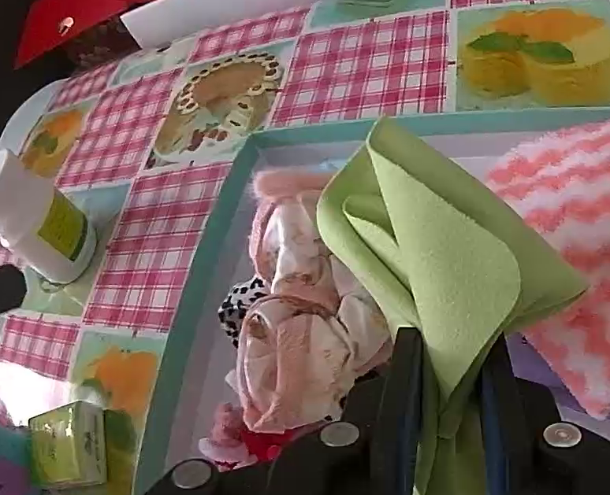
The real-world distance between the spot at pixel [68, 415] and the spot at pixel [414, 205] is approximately 24.6 centimetres.
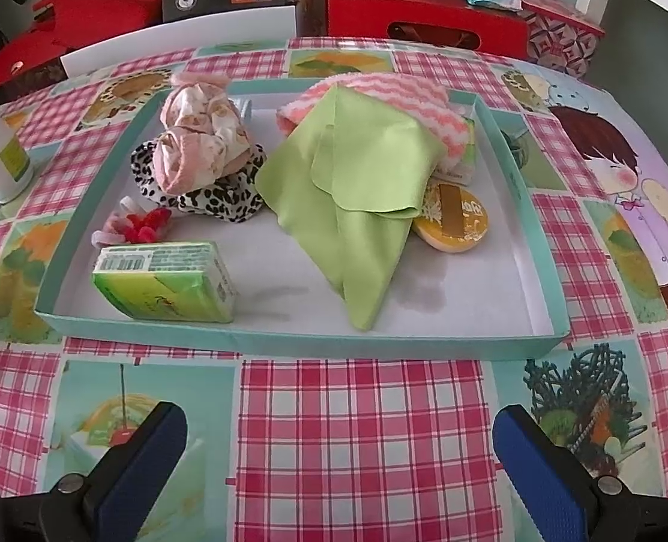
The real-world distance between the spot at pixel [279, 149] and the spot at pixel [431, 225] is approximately 10.2 centimetres.
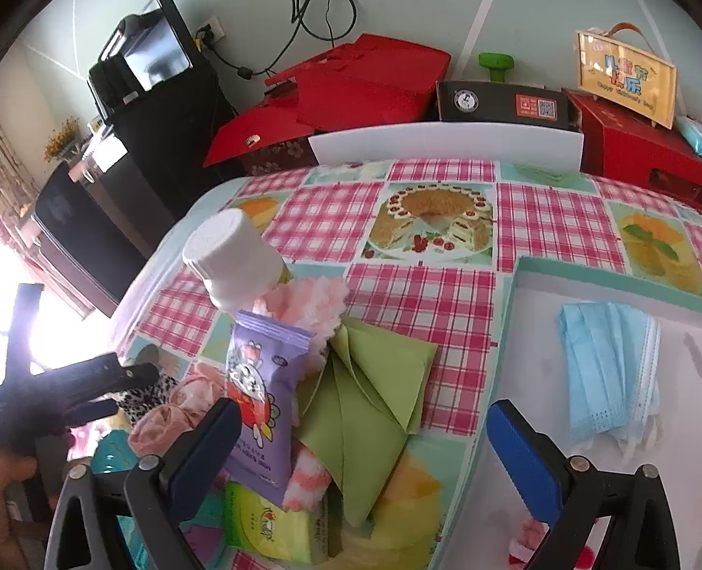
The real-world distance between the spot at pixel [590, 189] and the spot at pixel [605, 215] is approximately 4.4 centimetres.
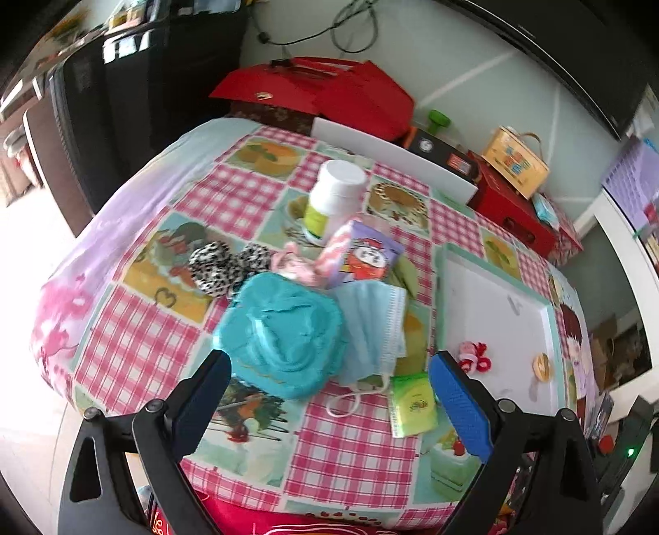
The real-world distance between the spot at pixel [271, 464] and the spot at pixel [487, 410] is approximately 18.8 centimetres.
